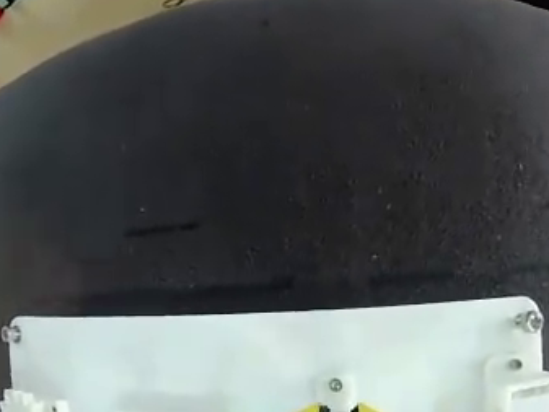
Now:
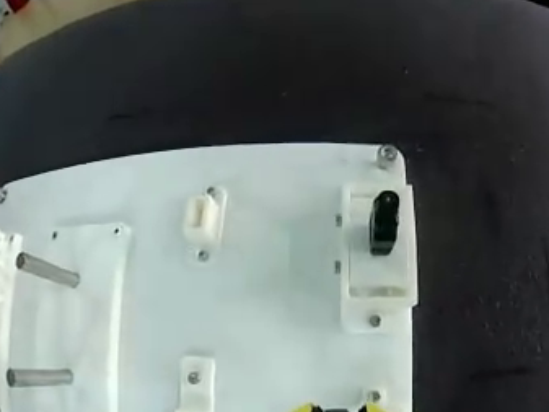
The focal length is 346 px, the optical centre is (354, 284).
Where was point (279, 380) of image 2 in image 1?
out of view
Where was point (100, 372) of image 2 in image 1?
out of view
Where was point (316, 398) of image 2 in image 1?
out of view
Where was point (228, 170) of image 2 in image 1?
[349, 347]
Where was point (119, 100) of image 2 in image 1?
[139, 202]
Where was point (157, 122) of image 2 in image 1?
[211, 251]
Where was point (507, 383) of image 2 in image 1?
out of view
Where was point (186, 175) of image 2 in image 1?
[290, 353]
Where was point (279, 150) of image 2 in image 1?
[410, 316]
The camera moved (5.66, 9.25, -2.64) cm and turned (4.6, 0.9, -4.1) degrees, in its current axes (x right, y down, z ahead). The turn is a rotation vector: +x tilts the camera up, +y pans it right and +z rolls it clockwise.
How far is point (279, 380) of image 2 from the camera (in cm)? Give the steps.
Same point in image 1: out of view, so can't triangulate
Depth by eye ~ 14.0 cm
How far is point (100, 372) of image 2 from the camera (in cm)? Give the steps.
Same point in image 1: out of view, so can't triangulate
Depth by eye ~ 12.9 cm
